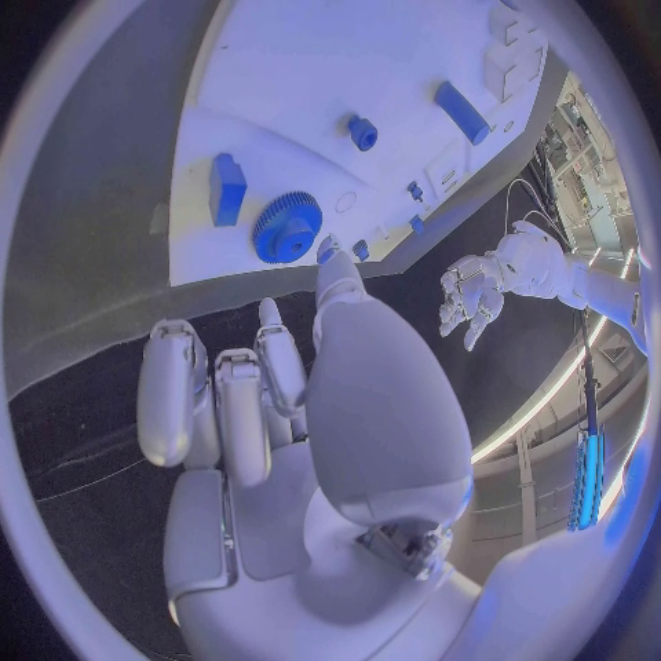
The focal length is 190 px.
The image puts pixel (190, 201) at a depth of 8.1 cm.
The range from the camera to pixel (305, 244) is 14.4 cm.
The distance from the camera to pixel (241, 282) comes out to 19.0 cm.
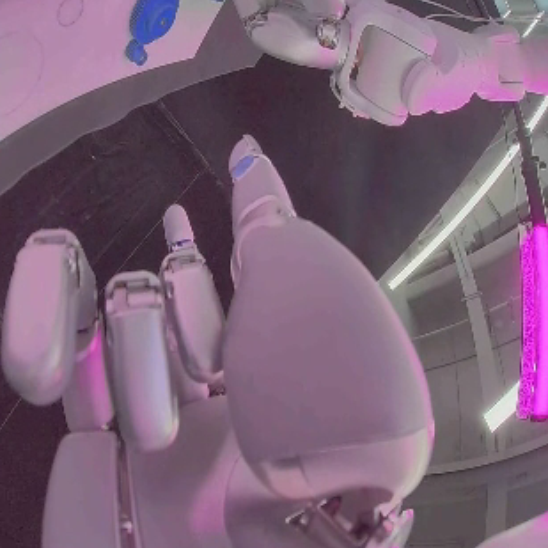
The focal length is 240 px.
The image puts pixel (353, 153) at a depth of 102.4 cm.
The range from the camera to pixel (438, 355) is 244.0 cm.
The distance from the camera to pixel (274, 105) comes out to 91.0 cm.
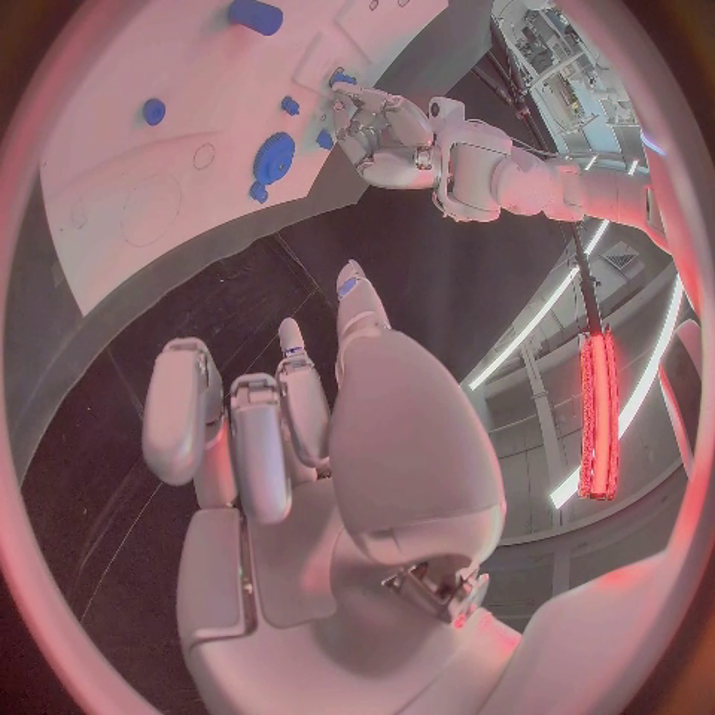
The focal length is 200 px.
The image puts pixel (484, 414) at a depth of 228.0 cm.
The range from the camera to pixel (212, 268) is 61.0 cm.
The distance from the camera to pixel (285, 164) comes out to 20.9 cm.
